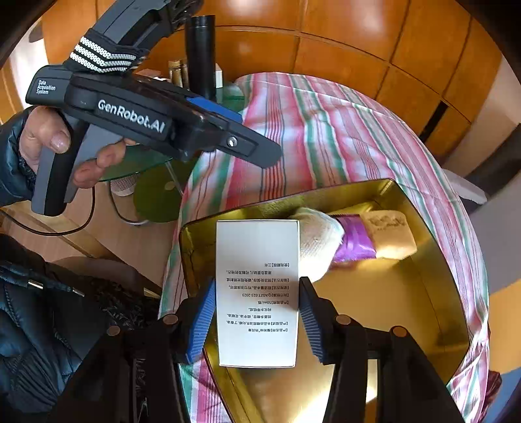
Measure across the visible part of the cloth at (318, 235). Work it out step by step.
Actual size ≈ 6.0 cm
Endpoints: (313, 209), (326, 272)
Size in pixels = √((326 - 313)² + (272 - 209)²) = 64 px
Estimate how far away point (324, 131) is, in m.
0.335
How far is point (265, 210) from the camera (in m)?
0.184
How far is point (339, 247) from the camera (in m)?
0.187
